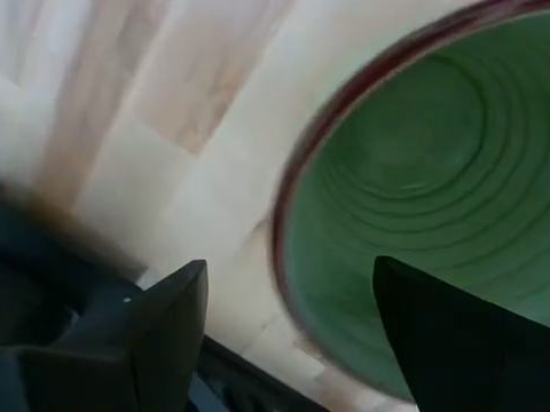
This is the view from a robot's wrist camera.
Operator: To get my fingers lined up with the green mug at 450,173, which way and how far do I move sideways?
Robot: Right 7.6 cm.
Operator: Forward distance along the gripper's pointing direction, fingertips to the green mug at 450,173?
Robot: 6.2 cm.
